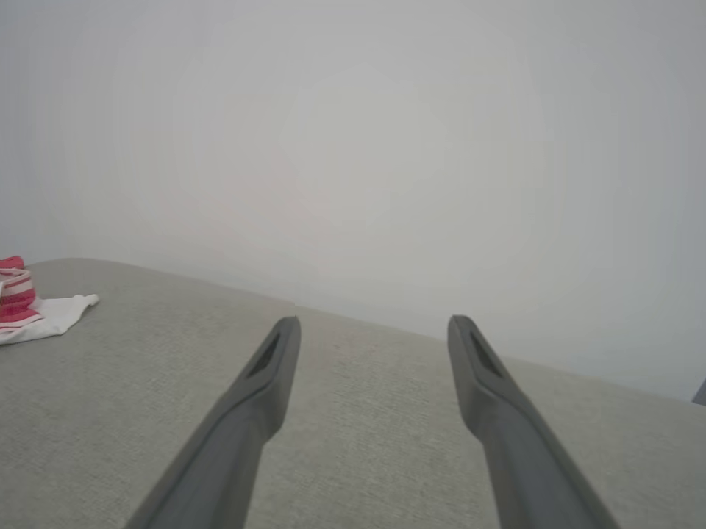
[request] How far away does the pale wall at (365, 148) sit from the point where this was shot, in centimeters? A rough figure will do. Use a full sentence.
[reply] Looking through the camera, the pale wall at (365, 148) is about 48 centimeters away.
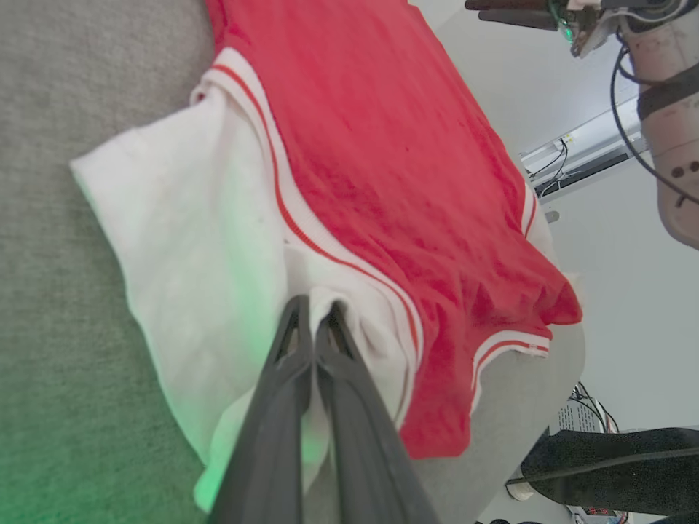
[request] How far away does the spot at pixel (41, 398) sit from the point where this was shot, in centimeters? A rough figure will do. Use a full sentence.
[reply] Looking through the camera, the spot at pixel (41, 398) is about 7 centimeters away.
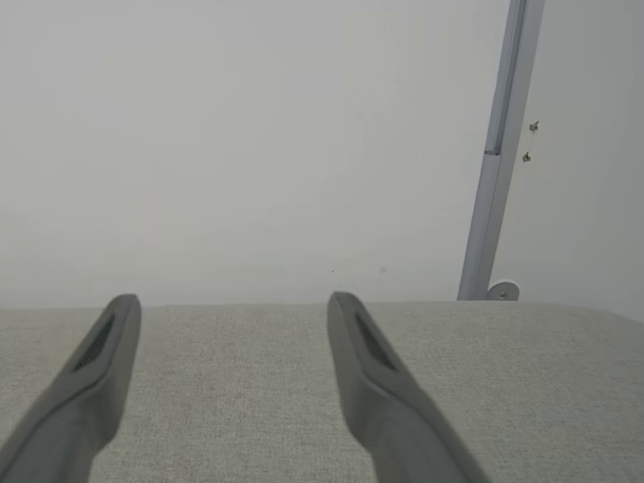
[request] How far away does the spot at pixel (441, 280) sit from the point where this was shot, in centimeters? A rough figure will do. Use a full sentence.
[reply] Looking through the camera, the spot at pixel (441, 280) is about 62 centimeters away.
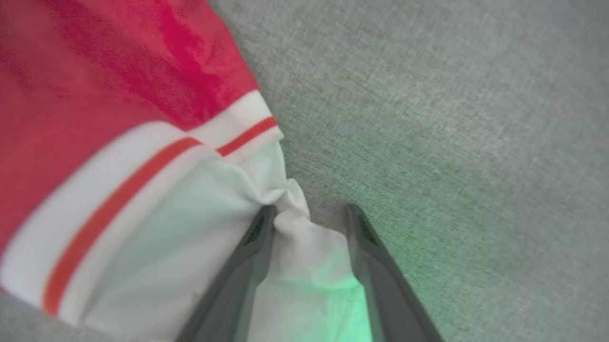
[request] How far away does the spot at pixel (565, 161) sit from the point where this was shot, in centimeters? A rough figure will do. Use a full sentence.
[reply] Looking through the camera, the spot at pixel (565, 161) is about 9 centimeters away.
